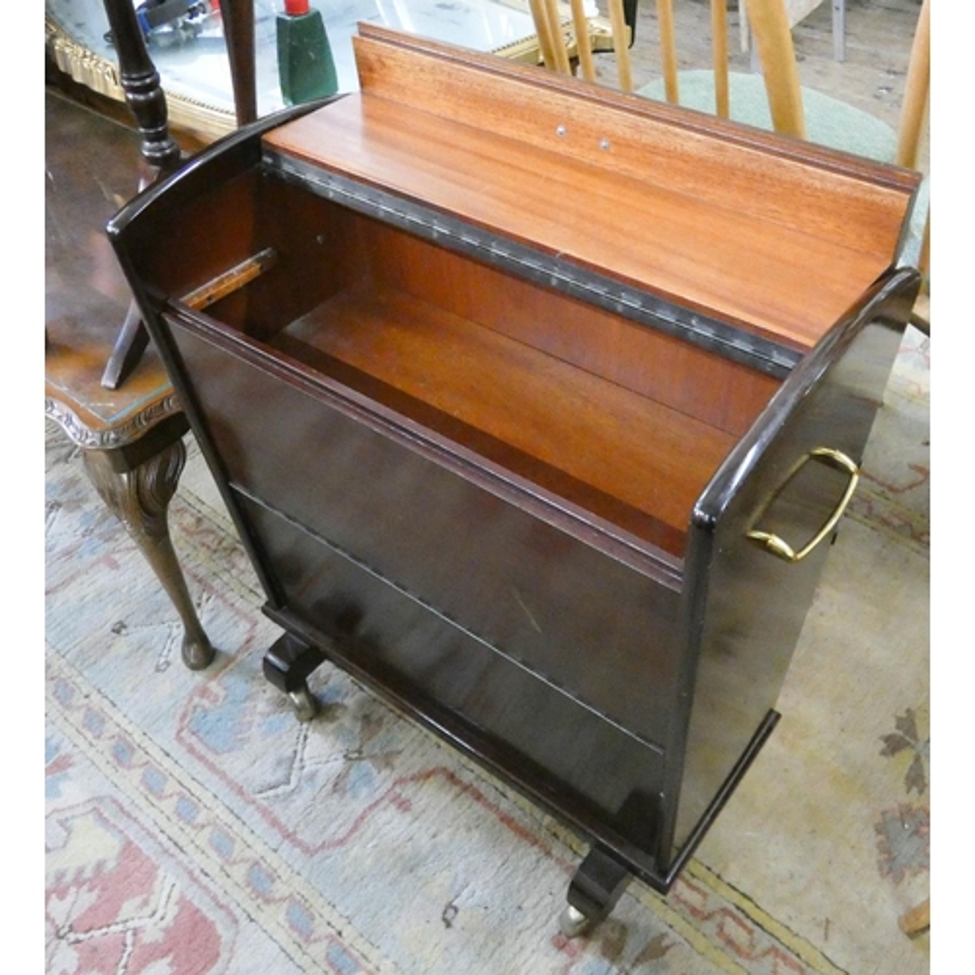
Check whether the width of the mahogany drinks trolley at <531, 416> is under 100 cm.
Yes

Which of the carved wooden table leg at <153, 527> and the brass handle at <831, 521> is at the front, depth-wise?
The brass handle

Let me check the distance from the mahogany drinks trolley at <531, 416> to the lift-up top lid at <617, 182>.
25.3 cm

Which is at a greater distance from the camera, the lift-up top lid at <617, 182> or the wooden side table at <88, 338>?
The wooden side table

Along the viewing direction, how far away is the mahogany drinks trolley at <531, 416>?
141.5 cm

